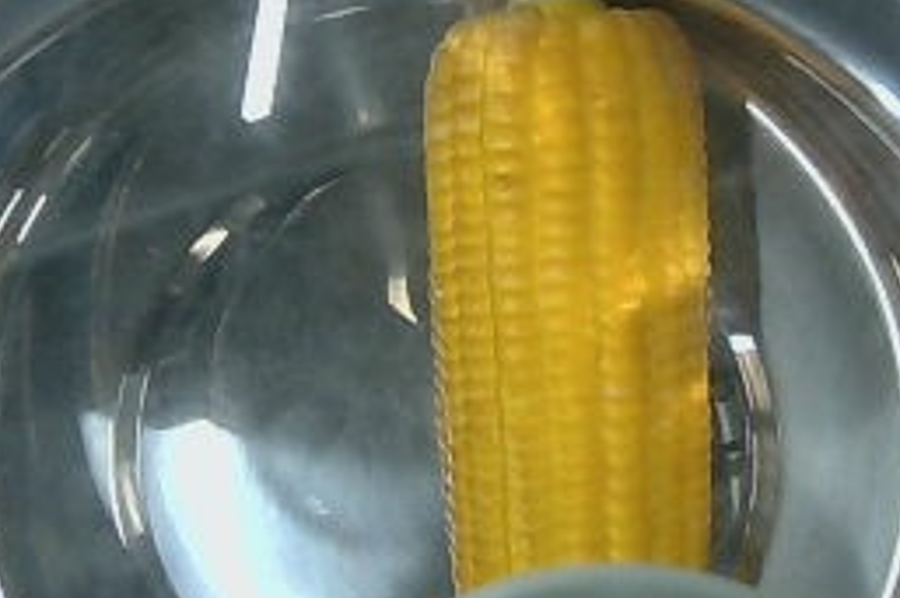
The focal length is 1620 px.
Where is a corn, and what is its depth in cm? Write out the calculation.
Location: (565, 99)
Edge pixels: (431, 293), (704, 283)
Size in pixels = √((704 − 431)² + (293 − 283)²) = 273 px
Physical size ≈ 4.7 cm
Depth = focal length × physical size / size in pixels = 1620 × 4.7 / 273 = 27.9 cm
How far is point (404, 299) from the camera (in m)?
0.299
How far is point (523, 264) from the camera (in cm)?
27.1
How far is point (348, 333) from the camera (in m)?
0.297
